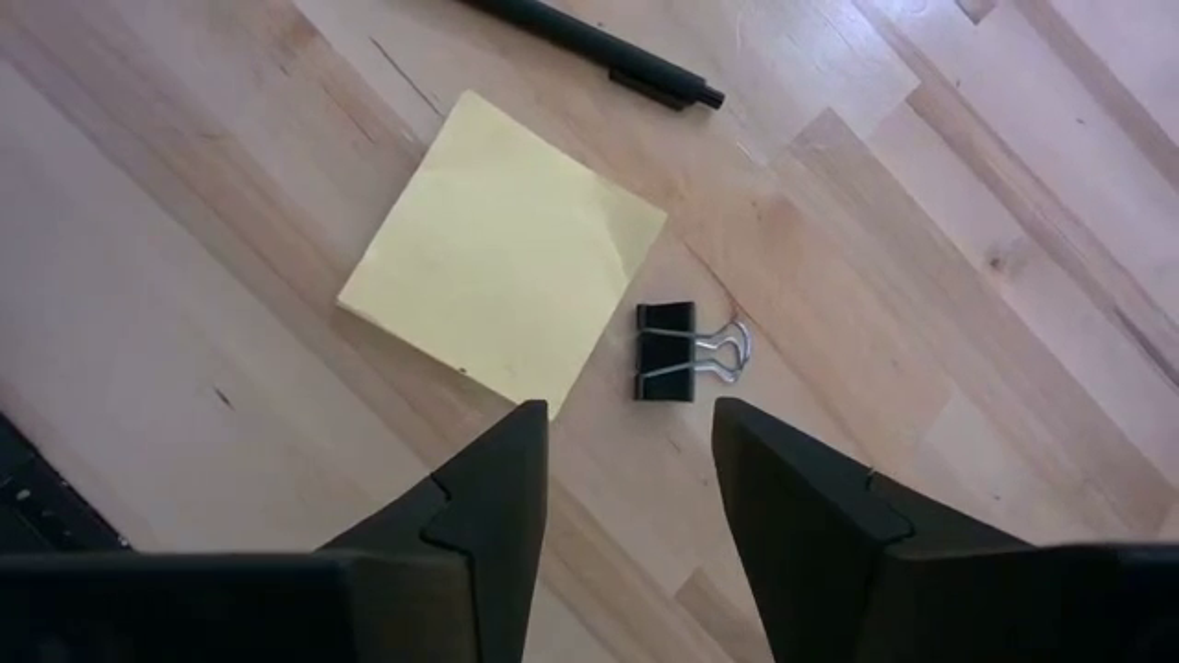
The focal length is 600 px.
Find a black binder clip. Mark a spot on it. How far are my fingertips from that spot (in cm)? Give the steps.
Where the fingertips would meet: pixel (644, 432), depth ≈ 10.9 cm
Black binder clip: pixel (669, 339), depth ≈ 19.8 cm
Ahead = object depth - fingertip depth = 19.8 - 10.9 = 8.9 cm
Right of the fingertips ≈ 1.7 cm
Down from the fingertips ≈ -1.5 cm
Total distance = sqrt(ahead^2 + right^2 + down^2) = sqrt(8.9^2 + 1.7^2 + (-1.5)^2) = 9.2 cm
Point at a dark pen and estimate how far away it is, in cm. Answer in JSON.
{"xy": [645, 72], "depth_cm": 21.4}
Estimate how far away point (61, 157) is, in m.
0.175
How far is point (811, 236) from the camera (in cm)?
22.7
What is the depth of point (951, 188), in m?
0.245
